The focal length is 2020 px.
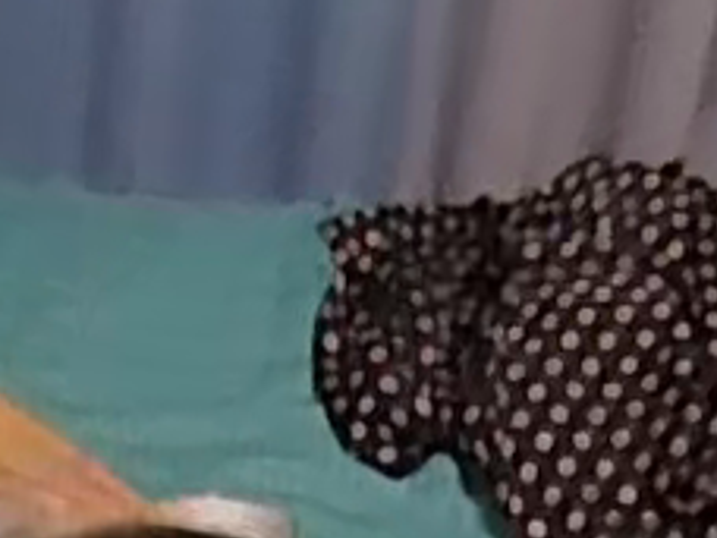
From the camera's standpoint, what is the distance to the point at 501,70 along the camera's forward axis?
2.118 m

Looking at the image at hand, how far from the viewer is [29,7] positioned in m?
2.134

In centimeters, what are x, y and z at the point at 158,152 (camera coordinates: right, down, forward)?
(-21.8, -12.7, 220.9)

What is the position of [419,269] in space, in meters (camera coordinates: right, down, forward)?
(0.044, 0.000, 1.468)

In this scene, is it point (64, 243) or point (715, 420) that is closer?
point (715, 420)

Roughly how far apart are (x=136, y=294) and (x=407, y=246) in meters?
0.203

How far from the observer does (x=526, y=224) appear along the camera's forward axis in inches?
58.34

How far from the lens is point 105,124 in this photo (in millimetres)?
2206

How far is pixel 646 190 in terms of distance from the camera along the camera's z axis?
148.2 cm

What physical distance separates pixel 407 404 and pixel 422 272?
139mm

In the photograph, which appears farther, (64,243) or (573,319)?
(64,243)

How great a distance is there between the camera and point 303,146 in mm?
2182

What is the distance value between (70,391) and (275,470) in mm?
161

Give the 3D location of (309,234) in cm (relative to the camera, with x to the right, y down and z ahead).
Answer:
(-3.8, -2.7, 155.8)

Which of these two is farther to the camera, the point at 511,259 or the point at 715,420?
the point at 511,259

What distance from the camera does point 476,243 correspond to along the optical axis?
4.845 feet

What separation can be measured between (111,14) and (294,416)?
2.855 feet

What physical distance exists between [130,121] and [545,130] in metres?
0.452

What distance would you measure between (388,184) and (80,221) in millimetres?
660

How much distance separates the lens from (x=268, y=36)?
2.133 meters

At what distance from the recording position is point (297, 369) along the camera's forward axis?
141.1 centimetres
